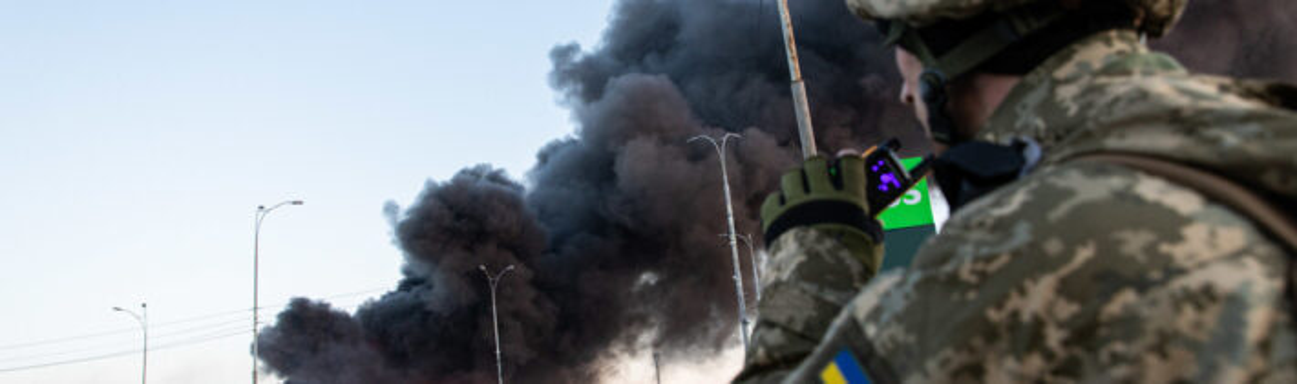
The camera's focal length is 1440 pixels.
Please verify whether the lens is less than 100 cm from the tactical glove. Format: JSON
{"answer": false}
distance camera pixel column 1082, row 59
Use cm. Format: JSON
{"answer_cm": 133}
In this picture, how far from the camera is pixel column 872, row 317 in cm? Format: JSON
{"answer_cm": 128}
